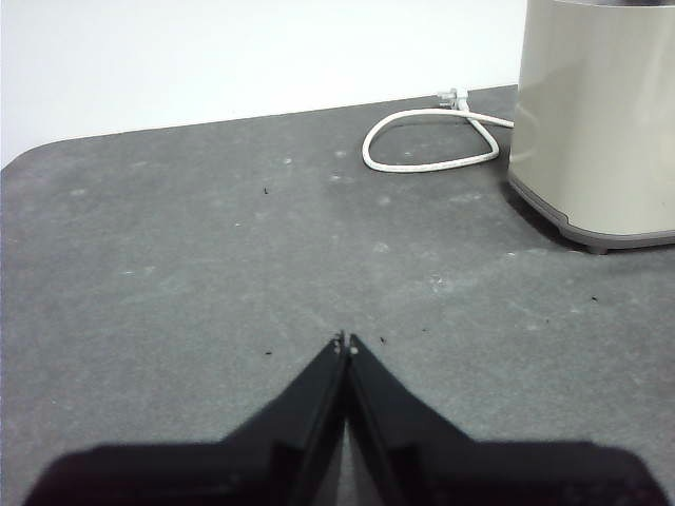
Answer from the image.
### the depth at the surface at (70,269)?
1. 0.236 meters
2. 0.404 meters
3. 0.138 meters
2.

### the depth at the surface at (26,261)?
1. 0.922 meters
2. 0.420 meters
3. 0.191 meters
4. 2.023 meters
2.

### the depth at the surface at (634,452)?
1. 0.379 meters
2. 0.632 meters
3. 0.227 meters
3.

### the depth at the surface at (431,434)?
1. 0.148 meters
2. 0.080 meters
2.

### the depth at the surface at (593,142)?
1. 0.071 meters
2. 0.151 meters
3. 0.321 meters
3.

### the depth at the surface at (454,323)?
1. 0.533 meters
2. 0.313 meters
2.

